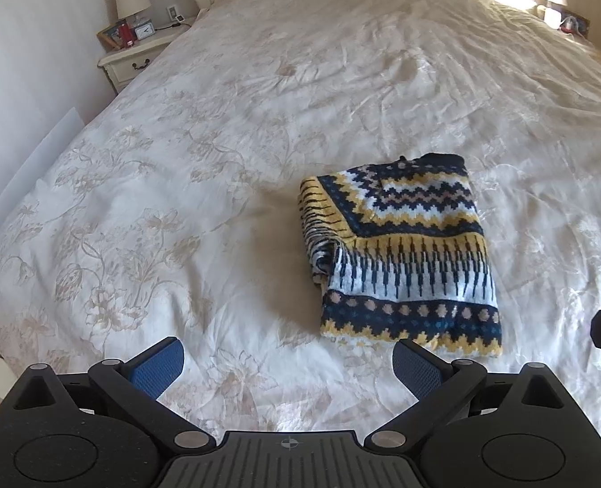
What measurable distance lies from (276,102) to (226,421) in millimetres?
541

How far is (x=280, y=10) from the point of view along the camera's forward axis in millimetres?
1070

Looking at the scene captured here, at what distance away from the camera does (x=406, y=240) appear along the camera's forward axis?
33.2 centimetres

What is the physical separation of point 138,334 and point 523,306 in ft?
1.432

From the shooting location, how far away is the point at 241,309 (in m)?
0.339

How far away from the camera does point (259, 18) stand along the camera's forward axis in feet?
3.395

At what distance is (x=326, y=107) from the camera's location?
0.567 m

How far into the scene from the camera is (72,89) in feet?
4.113

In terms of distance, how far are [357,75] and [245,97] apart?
9.68 inches

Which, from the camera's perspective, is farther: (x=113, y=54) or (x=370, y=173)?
(x=113, y=54)

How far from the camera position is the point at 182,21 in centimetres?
148.3

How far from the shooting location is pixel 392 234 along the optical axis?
341 millimetres

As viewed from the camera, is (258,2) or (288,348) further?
(258,2)

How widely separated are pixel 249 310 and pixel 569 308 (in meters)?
0.371

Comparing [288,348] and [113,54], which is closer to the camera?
[288,348]

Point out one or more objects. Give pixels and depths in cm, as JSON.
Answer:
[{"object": "bed", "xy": [247, 155], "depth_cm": 50.6}, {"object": "folded sweater", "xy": [400, 261], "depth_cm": 31.6}, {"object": "clock", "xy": [144, 31], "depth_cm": 140.7}, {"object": "nightstand", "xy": [136, 58], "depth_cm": 142.0}]

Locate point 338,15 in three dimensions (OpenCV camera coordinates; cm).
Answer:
(14.1, -81.2, 97.6)

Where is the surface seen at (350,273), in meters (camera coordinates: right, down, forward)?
(0.045, 0.027, 0.303)
